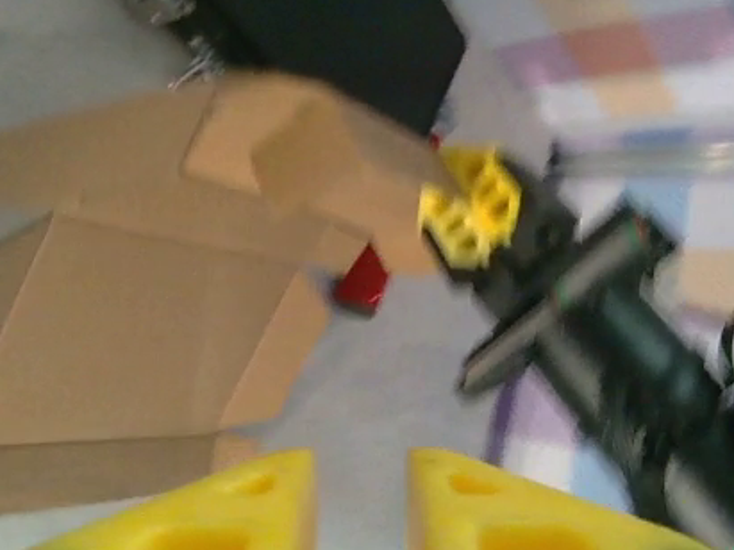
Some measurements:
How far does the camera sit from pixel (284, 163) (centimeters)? 23.6
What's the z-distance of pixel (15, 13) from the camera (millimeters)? 386
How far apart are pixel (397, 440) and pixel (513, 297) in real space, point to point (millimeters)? 450
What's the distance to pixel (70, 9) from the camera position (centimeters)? 41.1
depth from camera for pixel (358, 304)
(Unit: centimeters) 59.7
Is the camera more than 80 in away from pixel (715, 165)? no
